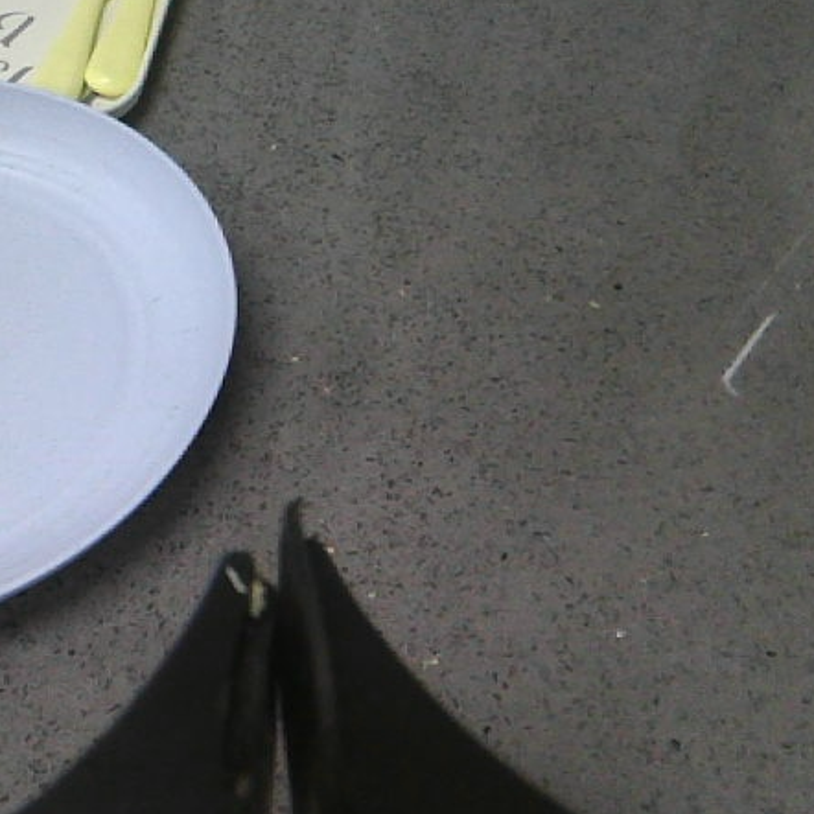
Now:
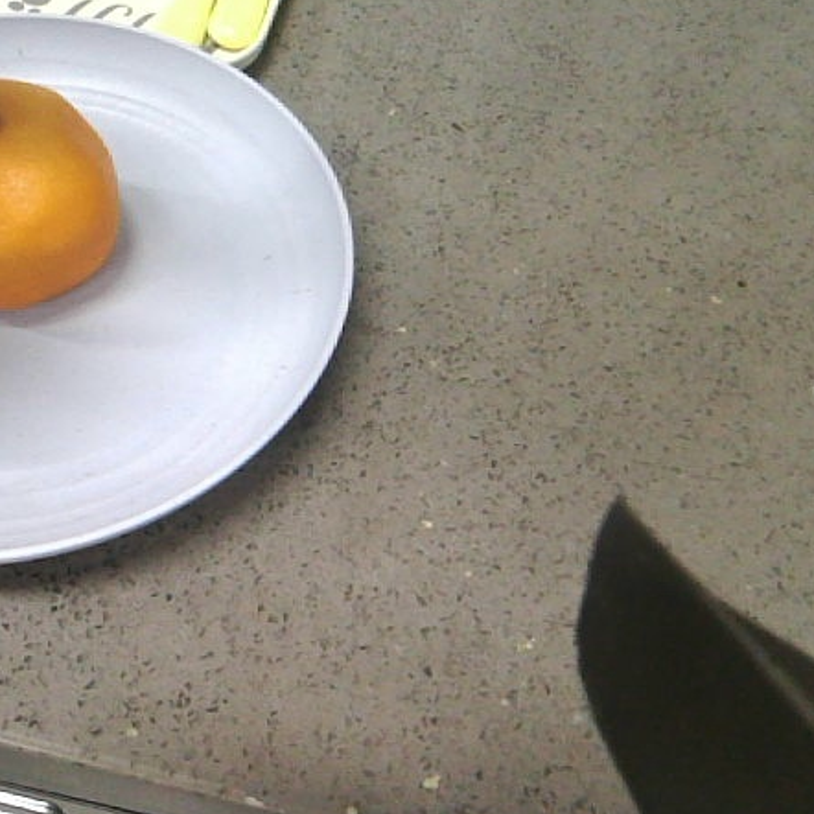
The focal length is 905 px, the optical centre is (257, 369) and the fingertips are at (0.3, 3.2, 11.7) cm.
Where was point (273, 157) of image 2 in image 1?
[155, 200]
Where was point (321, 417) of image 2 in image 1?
[219, 453]
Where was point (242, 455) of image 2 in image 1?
[132, 501]
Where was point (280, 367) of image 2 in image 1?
[173, 408]
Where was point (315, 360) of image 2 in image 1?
[203, 398]
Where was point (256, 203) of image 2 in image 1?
[142, 246]
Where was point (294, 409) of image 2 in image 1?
[183, 449]
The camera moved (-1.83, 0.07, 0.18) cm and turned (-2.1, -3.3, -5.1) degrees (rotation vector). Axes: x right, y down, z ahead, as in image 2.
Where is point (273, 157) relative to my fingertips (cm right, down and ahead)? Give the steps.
Same point in image 1: (155, 200)
Lens distortion: small
Without the rotation = (155, 200) rotated by (2.1, 3.3, 5.1) degrees = (224, 160)
Shift in x = 224 − 273 = -49 px
Pixels from centre = 224 − 257 = -33 px
Depth = (focal length × move right − pixels from centre × move ahead) ÷ shift = (905 × (-1.83) − (-33) × 0.18) ÷ (-49) = (-1656.15 − (-5.94)) ÷ (-49) = -1650.21 ÷ (-49) = 33.7 cm
Right of the camera = (x − centre x) × depth ÷ focal length = (273 − 257) × 33.7 ÷ 905 = 0.6 cm
Down from the camera = (y − centre y) × depth ÷ focal length = (157 − 369) × 33.7 ÷ 905 = -7.9 cm
From the fingertips = (right, down, depth) − fingertips = (0.6, -7.9, 33.7) − (0.3, 3.2, 11.7) = (0.3, -11.1, 22.0) cm
Between the fingers? no
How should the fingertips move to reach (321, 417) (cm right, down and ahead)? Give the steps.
Same point in image 1: (219, 453)
Lens distortion: small
Without the rotation = (219, 453) rotated by (2.1, 3.3, 5.1) degrees = (265, 418)
Shift in x = 265 − 321 = -56 px
Pixels from centre = 265 − 257 = 8 px
Depth = (focal length × move right − pixels from centre × move ahead) ÷ shift = (905 × (-1.83) − 8 × 0.18) ÷ (-56) = (-1656.15 − 1.44) ÷ (-56) = -1657.59 ÷ (-56) = 29.6 cm
Right of the camera = (x − centre x) × depth ÷ focal length = (321 − 257) × 29.6 ÷ 905 = 2.1 cm
Down from the camera = (y − centre y) × depth ÷ focal length = (417 − 369) × 29.6 ÷ 905 = 1.6 cm
From the fingertips = (right, down, depth) − fingertips = (2.1, 1.6, 29.6) − (0.3, 3.2, 11.7) = (1.8, -1.6, 17.9) cm
Between the fingers? no
